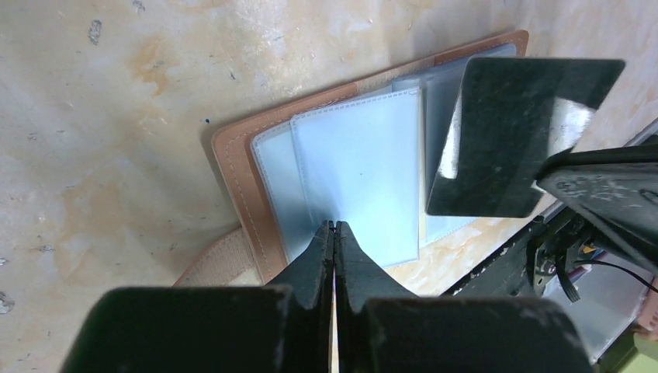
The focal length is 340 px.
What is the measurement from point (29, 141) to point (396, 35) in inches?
4.97

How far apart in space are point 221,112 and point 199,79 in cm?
1.2

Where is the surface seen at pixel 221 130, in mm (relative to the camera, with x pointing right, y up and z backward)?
(-38, 19, -112)

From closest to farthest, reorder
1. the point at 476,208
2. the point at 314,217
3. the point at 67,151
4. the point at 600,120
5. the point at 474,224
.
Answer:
the point at 67,151
the point at 314,217
the point at 476,208
the point at 474,224
the point at 600,120

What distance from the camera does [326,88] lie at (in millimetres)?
129

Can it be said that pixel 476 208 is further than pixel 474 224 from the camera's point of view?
No

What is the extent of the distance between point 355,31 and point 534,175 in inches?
4.02

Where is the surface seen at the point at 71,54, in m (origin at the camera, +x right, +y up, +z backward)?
(-0.069, 0.034, -0.087)

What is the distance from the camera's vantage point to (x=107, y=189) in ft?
0.339

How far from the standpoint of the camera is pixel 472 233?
0.753 ft

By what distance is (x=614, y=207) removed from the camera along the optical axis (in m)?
0.143

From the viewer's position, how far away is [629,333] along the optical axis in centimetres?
71.4

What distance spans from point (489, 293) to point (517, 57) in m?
0.220

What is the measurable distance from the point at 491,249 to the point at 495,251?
0.016m

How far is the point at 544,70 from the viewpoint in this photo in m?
0.120

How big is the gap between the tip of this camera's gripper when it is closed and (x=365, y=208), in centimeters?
1.7

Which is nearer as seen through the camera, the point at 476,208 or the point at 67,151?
the point at 67,151

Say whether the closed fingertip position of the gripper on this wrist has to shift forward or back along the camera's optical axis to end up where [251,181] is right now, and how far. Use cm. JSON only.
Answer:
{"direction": "back", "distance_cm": 2.5}

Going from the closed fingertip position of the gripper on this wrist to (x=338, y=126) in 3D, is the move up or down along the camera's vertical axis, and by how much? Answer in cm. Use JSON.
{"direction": "up", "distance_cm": 4.3}

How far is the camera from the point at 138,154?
10.4cm

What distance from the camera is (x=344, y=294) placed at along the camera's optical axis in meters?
0.074

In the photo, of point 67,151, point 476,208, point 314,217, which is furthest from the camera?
point 476,208

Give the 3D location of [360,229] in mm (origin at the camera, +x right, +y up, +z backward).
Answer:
(12, -20, -158)

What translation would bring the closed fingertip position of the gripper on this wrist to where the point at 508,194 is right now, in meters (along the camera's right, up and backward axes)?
(0.084, 0.015, -0.011)

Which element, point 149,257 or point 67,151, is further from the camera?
point 149,257

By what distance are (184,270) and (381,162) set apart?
0.091 m

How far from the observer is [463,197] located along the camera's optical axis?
16.3cm
